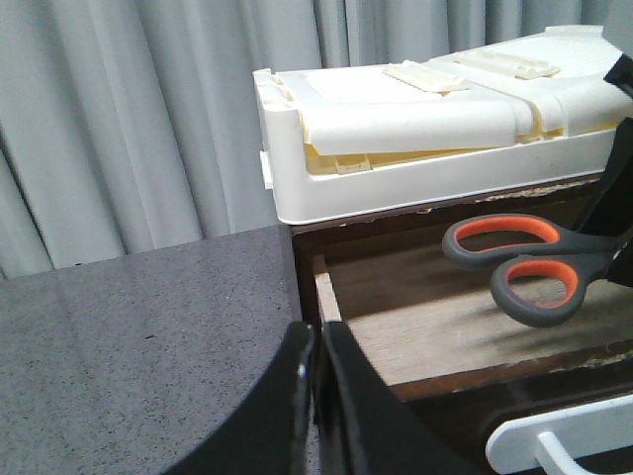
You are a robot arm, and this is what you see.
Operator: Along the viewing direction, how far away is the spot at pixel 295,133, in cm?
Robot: 28.4 cm
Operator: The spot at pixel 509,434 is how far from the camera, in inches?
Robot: 7.8 in
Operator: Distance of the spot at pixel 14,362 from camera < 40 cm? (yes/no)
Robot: No
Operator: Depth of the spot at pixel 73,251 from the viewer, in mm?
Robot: 782 mm
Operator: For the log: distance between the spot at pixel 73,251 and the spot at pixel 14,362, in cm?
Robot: 24.2 cm
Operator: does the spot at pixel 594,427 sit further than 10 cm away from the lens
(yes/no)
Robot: Yes
